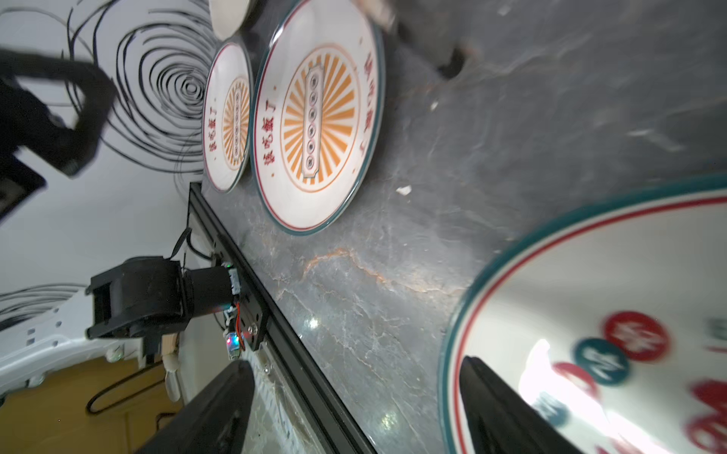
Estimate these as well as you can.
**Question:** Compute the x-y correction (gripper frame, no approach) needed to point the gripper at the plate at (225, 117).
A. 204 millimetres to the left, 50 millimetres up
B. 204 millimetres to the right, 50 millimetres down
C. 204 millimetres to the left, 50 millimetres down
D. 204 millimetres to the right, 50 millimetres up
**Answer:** A.

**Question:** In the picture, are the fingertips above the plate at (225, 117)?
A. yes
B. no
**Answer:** B.

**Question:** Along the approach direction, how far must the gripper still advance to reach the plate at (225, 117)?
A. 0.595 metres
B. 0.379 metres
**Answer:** B.

